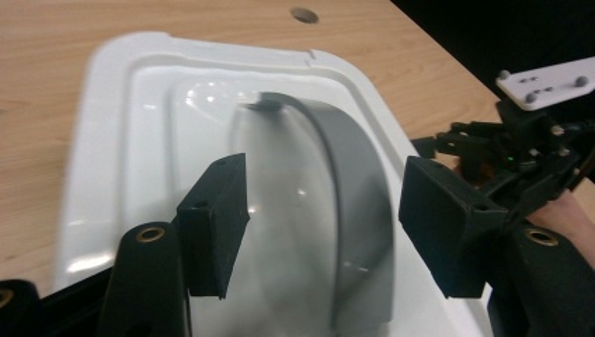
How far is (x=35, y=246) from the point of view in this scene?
0.217 meters

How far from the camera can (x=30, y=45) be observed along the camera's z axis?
319 mm

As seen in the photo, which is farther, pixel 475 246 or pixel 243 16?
pixel 243 16

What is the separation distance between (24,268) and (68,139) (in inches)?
4.50

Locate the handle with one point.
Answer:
[351,211]

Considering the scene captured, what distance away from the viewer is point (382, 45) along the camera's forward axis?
1.716ft

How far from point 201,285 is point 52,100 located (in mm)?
311

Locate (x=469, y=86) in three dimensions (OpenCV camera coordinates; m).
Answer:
(0.299, -0.141, 0.520)

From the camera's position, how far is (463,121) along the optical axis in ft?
1.490

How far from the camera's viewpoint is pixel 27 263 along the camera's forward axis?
210mm

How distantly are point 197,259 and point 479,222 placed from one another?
0.070 meters

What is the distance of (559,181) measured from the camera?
226 millimetres

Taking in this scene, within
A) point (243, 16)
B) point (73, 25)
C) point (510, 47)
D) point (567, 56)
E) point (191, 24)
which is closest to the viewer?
point (73, 25)

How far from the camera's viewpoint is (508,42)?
968mm

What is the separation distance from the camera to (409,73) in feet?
1.616

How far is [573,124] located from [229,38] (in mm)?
384

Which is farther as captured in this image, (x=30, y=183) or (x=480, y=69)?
(x=480, y=69)

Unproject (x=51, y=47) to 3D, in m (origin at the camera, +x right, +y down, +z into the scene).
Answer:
(-0.264, -0.131, 0.325)
